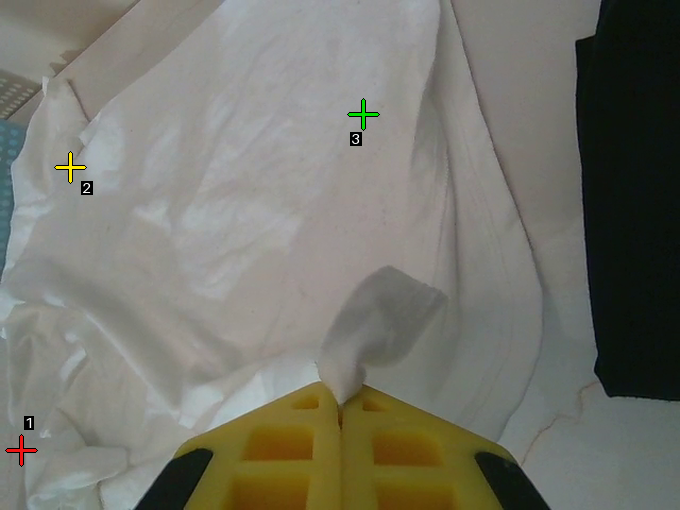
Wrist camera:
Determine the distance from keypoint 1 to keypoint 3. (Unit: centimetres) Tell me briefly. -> The distance is about 54.5 centimeters.
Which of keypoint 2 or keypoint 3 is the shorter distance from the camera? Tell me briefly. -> Keypoint 3 is nearer.
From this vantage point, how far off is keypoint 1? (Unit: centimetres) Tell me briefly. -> I'd say 48.3 centimeters.
